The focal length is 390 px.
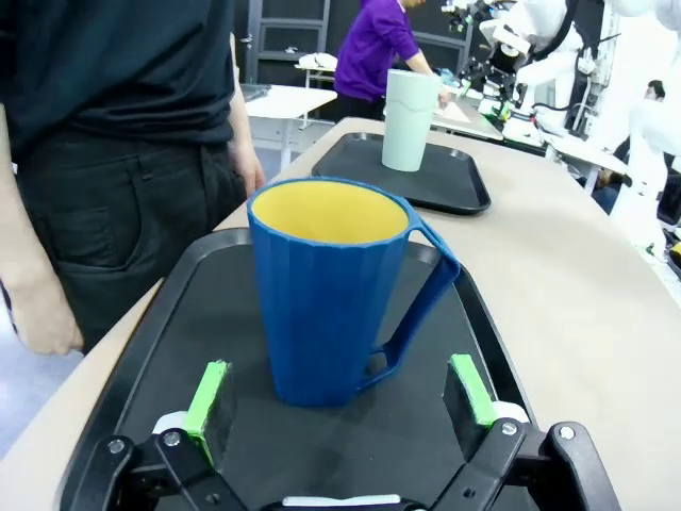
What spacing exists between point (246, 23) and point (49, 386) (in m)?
4.682

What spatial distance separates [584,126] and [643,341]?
4.766 metres

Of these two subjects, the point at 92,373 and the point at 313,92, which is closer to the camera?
the point at 92,373

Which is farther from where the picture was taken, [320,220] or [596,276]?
[596,276]

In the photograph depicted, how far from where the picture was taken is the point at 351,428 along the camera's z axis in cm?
20.6

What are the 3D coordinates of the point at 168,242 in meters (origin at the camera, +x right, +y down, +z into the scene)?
(-0.198, -0.023, 0.416)

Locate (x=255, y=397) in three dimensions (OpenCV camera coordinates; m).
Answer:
(-0.050, 0.081, 0.217)

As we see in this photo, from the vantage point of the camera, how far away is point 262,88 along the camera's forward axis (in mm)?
1228

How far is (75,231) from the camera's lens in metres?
0.328

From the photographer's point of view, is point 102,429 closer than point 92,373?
Yes

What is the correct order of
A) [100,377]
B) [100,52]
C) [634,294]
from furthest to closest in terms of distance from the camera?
[634,294] → [100,52] → [100,377]

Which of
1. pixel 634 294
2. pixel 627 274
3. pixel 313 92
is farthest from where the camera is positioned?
pixel 313 92

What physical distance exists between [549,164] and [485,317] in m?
0.785

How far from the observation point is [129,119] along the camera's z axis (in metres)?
0.329

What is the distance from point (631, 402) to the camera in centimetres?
23.1

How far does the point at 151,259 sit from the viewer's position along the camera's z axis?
397mm

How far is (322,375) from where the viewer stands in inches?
7.53

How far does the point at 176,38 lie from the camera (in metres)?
0.330

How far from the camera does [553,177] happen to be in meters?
0.764

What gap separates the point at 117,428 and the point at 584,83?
5144mm

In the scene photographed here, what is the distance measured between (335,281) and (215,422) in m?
0.072

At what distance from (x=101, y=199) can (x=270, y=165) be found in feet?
9.008

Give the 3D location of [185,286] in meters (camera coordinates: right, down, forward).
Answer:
(-0.124, 0.020, 0.294)
